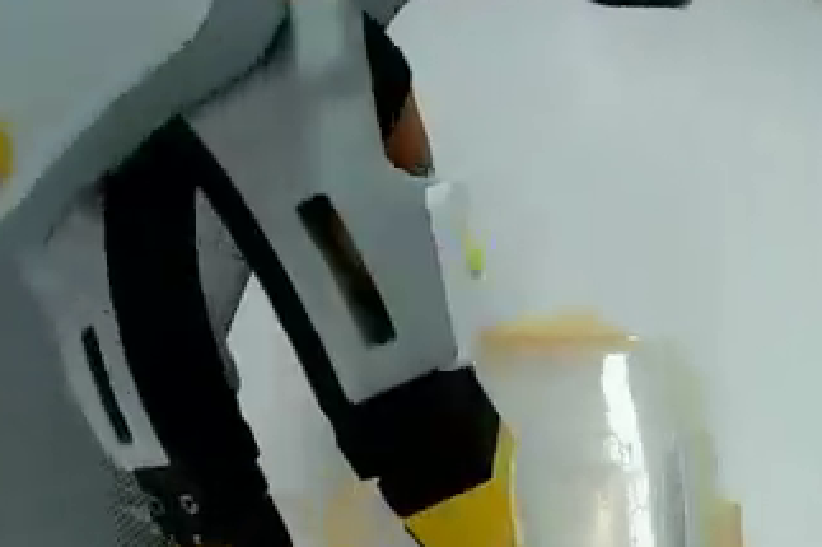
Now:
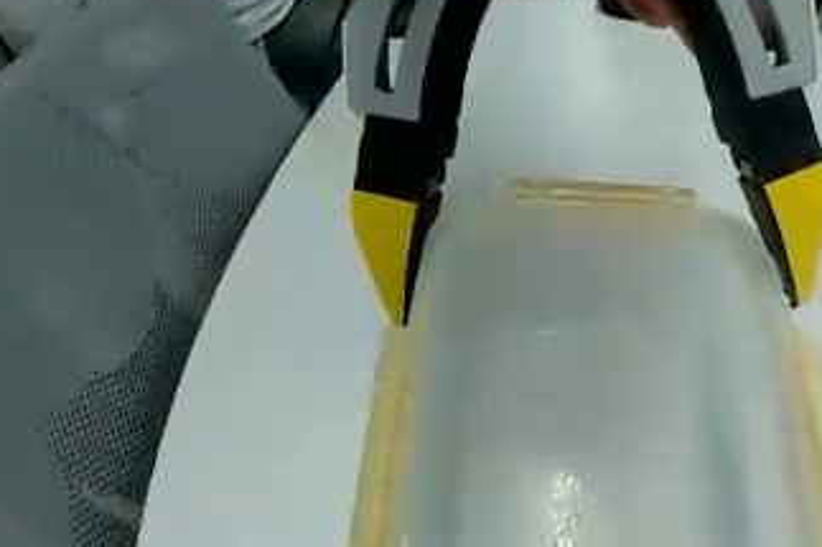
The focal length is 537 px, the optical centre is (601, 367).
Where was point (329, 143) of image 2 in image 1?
hidden
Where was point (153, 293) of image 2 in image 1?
hidden
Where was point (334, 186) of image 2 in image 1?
hidden
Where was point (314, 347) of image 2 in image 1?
hidden
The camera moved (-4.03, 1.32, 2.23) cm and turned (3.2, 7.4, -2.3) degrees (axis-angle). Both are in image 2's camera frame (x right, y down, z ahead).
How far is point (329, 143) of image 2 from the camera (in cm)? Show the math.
Same point in image 1: hidden, so can't triangulate
Depth ~ 28.6 cm
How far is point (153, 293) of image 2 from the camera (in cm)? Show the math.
Same point in image 1: hidden, so can't triangulate
Depth ~ 20.4 cm
